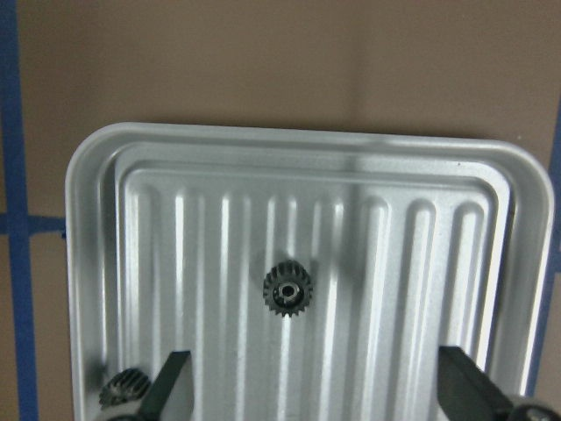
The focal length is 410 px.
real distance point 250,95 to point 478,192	106 millimeters
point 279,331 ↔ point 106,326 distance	81 millimeters
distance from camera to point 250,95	174 millimeters
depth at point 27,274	191 millimeters
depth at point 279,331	189 millimeters
